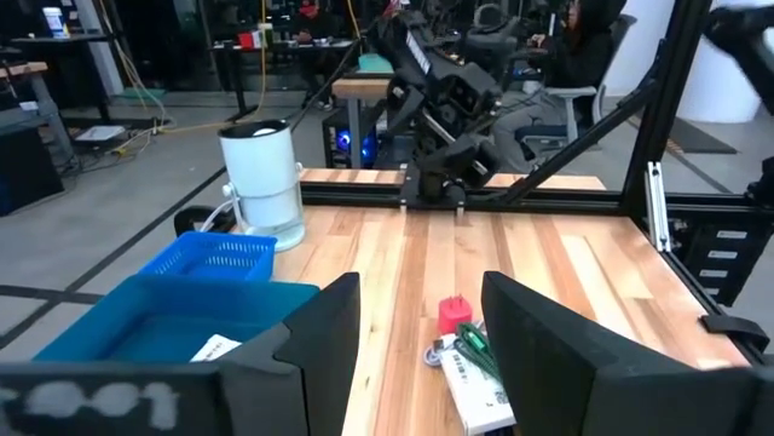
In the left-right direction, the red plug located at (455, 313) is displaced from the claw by 6.5 centimeters right.
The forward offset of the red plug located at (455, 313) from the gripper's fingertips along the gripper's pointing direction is 29.5 centimeters.
